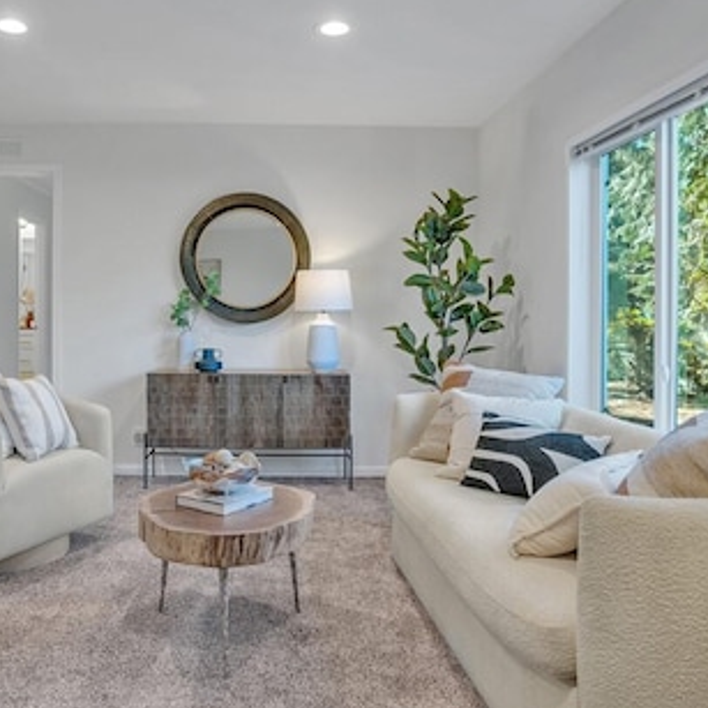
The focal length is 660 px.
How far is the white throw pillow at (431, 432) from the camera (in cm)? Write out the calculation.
Edges: (443, 393), (426, 461)
Actual size ≈ 31.1 cm
Apparent size = √((443 - 426)² + (461 - 393)²) = 70 px
Depth = focal length × actual size / apparent size = 660 × 31.1 / 70 = 293.2 cm
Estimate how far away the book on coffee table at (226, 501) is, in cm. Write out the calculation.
Edges: (176, 503), (272, 498)
Actual size ≈ 35.0 cm
Apparent size = √((272 - 176)² + (503 - 498)²) = 96 px
Depth = focal length × actual size / apparent size = 660 × 35.0 / 96 = 240.6 cm
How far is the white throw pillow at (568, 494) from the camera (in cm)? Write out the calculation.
Edges: (512, 554), (642, 451)
Actual size ≈ 45.7 cm
Apparent size = √((642 - 512)² + (554 - 451)²) = 166 px
Depth = focal length × actual size / apparent size = 660 × 45.7 / 166 = 181.7 cm
